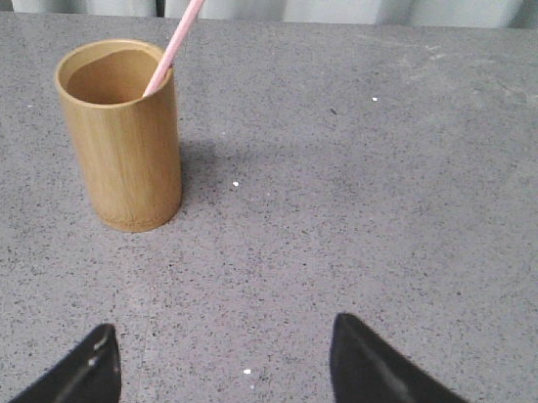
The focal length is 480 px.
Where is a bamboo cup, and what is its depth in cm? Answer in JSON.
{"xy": [123, 132], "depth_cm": 31.8}
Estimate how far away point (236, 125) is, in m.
0.50
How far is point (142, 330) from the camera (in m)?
0.35
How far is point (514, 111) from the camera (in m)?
0.53
